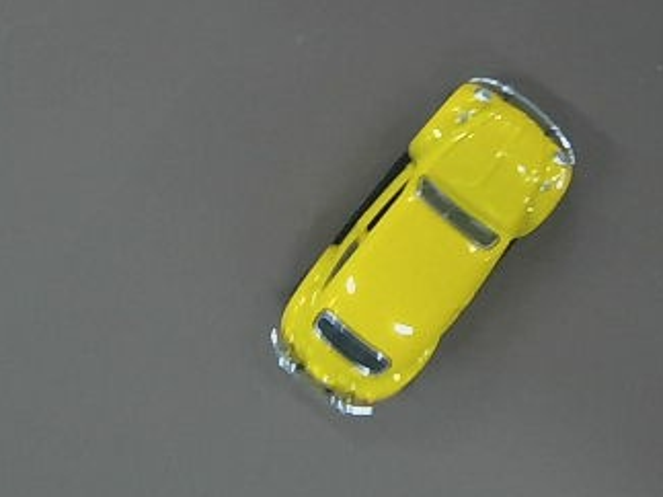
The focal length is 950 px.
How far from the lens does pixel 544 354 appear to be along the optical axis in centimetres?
32.1

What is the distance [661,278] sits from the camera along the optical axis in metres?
0.315

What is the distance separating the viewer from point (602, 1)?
0.992ft

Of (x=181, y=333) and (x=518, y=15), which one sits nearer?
(x=518, y=15)

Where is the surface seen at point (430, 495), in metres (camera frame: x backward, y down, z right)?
(-0.331, 0.084, 0.034)

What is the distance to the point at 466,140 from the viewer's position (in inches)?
11.41

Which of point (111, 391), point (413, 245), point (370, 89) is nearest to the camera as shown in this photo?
point (413, 245)

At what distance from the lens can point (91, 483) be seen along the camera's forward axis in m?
0.338

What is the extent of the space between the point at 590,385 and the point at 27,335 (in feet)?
0.622

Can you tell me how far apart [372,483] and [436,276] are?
8.3cm

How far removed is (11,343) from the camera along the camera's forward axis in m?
0.332

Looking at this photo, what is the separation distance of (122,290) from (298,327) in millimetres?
65

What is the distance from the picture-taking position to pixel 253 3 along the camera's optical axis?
31.0 cm

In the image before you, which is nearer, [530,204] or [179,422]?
[530,204]

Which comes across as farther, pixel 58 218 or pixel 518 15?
pixel 58 218

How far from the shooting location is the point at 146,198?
0.322m

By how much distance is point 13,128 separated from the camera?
321mm

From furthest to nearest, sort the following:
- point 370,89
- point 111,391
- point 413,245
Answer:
point 111,391 → point 370,89 → point 413,245

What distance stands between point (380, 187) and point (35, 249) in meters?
0.117

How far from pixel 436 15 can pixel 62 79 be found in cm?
12.5

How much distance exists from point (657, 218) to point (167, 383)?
174mm

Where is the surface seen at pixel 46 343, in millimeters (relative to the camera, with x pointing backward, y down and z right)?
(-332, 31, -95)

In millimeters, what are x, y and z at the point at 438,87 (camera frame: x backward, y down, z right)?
(-310, -53, 35)
